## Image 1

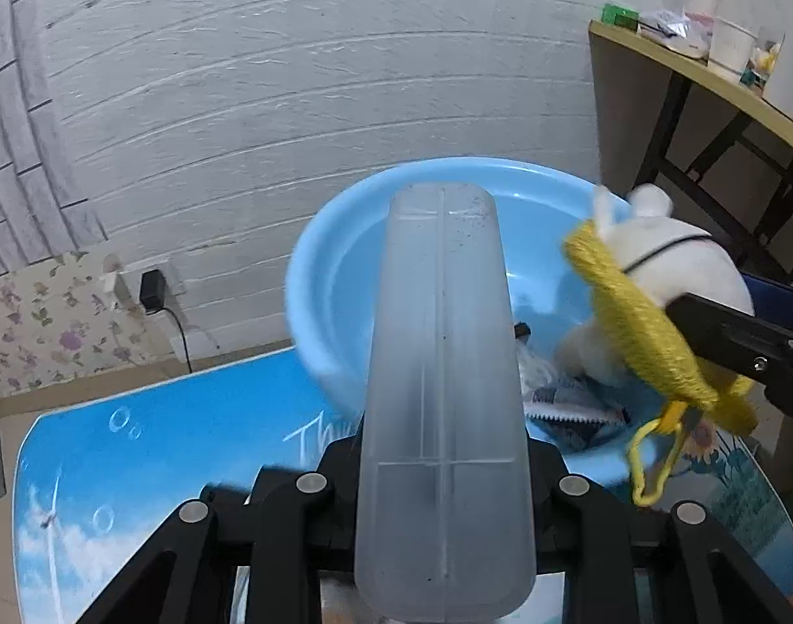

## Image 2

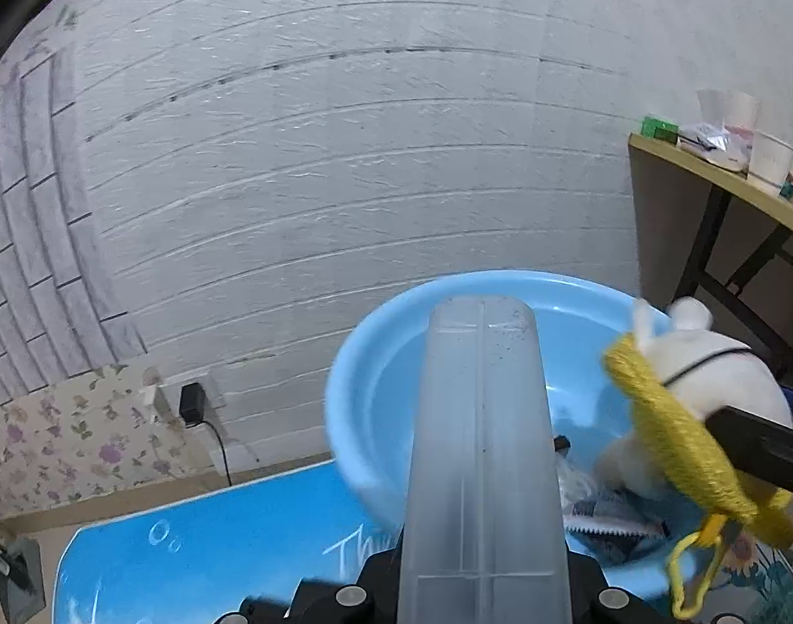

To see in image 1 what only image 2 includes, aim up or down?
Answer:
Up.
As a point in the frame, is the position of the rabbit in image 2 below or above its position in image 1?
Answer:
Below.
